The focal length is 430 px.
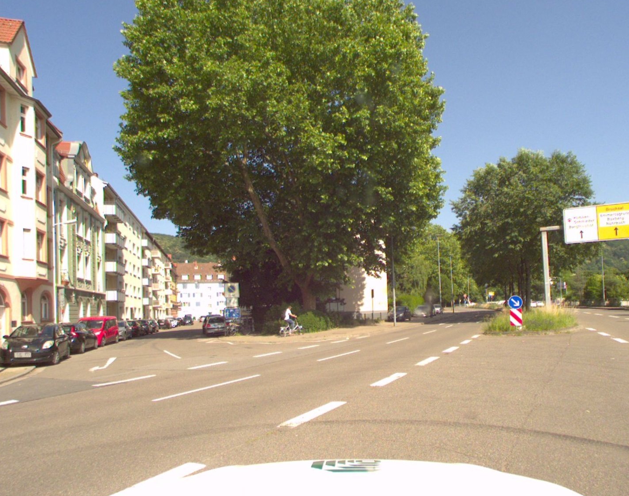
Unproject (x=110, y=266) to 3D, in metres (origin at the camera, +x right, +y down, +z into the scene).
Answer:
(-19.43, 1.89, 42.34)

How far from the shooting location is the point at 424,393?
683cm

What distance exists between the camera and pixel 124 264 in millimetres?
52359

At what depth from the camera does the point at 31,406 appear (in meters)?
7.83

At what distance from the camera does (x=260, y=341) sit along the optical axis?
2309 cm

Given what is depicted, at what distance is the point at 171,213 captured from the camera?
3085 cm

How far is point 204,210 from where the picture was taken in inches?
1156

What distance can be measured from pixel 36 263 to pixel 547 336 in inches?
1033

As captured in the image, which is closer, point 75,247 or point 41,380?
point 41,380

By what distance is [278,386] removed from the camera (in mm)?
8410

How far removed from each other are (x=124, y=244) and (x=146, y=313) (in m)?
17.4

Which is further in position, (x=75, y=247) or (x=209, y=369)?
(x=75, y=247)

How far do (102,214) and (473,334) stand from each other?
122 feet

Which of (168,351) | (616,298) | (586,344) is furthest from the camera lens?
(616,298)

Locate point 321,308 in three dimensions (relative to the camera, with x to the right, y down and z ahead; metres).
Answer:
(0.59, 4.52, 31.55)

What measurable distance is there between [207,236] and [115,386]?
868 inches

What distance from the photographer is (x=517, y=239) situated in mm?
29572

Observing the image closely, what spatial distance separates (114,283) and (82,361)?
31459 millimetres

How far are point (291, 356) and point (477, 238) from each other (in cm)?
2427

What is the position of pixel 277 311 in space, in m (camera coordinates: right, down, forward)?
(-2.48, 4.42, 29.76)

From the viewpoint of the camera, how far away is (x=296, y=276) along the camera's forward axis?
29.0 m

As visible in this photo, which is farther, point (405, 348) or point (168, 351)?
point (168, 351)

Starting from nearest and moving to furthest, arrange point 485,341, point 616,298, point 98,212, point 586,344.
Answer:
point 586,344, point 485,341, point 98,212, point 616,298
